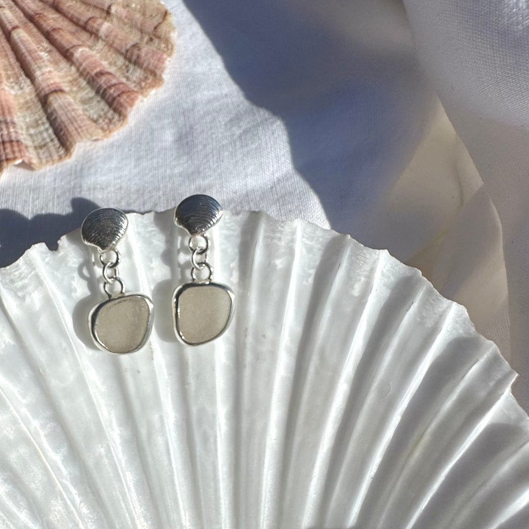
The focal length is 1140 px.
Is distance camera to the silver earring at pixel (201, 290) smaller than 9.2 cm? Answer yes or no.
No.

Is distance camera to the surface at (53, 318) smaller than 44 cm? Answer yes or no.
Yes.

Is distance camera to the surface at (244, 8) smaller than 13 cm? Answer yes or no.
No.

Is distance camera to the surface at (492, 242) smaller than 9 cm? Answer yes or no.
No.

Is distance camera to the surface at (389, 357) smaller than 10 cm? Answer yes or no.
No.

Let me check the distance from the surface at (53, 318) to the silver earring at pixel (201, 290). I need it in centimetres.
2.4 cm.

